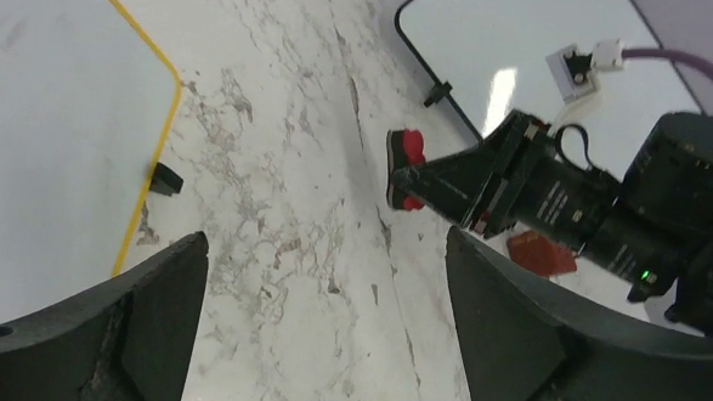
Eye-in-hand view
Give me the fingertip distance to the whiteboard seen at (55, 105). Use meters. 0.211
